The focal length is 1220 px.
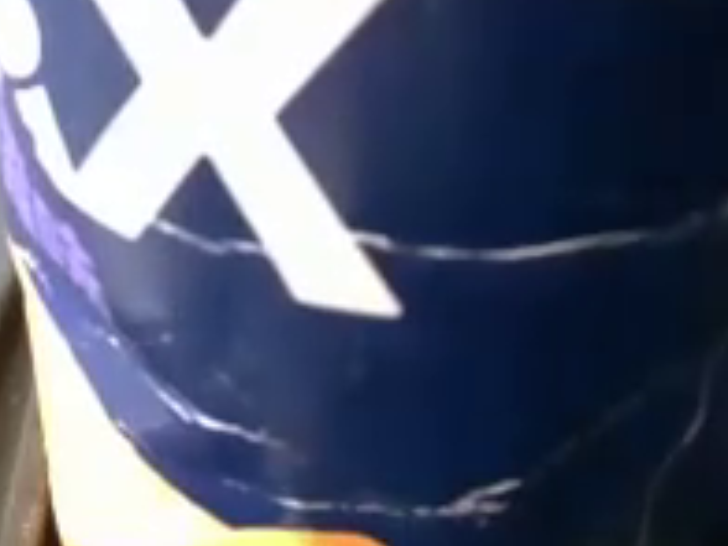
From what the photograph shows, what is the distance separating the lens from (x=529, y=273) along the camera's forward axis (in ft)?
0.203

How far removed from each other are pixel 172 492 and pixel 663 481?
0.031 meters

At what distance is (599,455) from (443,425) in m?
0.011

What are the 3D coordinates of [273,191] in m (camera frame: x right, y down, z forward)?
(-0.004, -0.004, 0.059)

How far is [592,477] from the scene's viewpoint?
0.245ft

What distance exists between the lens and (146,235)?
6.3 cm

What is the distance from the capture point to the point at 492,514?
0.246ft

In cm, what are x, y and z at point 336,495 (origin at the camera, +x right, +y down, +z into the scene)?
(-0.2, 1.3, 7.3)

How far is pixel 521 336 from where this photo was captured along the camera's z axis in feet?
0.212

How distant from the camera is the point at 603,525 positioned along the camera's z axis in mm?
78

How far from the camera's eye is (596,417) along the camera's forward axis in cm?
7.1

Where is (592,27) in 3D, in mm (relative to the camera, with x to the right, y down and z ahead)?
(9, -10, 52)

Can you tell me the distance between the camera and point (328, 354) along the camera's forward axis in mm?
66

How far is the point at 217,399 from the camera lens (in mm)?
70

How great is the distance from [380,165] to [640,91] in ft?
0.039

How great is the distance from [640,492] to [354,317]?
2.5cm
